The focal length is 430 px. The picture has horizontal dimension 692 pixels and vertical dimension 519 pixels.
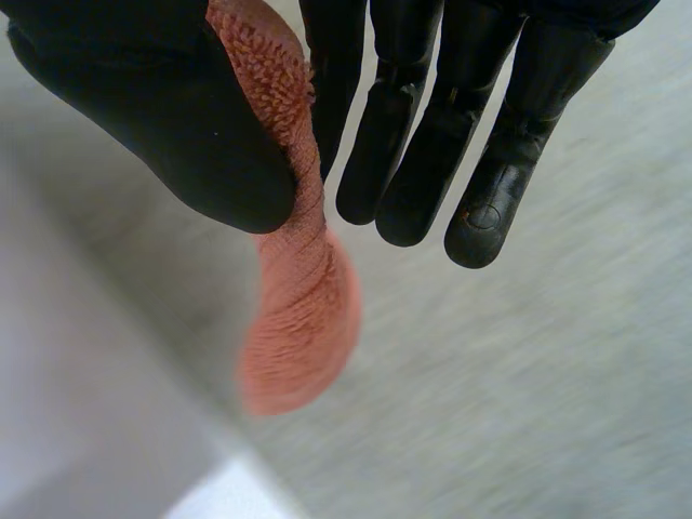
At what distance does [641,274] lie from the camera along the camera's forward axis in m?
0.537

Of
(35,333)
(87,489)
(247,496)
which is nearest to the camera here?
(87,489)

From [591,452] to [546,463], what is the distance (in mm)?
58

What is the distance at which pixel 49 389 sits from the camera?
1.276 ft

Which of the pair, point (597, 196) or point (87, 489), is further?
point (597, 196)

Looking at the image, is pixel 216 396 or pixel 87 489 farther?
pixel 216 396

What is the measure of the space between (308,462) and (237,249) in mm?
296

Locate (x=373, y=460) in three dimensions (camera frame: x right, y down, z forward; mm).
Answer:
(40, 264, 548)

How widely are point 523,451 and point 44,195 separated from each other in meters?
0.736

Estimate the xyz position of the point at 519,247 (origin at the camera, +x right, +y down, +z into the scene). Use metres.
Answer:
(0.229, -0.012, 0.550)

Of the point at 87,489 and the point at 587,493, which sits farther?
the point at 587,493

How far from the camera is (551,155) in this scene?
553 millimetres

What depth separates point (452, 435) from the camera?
21.40 inches

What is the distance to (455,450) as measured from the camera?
54.2 centimetres

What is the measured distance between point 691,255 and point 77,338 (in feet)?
2.454

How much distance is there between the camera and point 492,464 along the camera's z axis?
53.8 cm

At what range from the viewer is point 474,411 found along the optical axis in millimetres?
543

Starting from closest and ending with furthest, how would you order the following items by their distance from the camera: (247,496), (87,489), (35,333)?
(87,489) < (35,333) < (247,496)

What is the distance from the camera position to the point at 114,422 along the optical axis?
428 millimetres

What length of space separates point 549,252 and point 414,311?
0.624 ft

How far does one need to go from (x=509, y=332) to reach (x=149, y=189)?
520 mm

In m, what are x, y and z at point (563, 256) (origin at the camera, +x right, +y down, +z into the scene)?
(0.285, 0.001, 0.546)

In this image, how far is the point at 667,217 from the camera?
21.21 inches
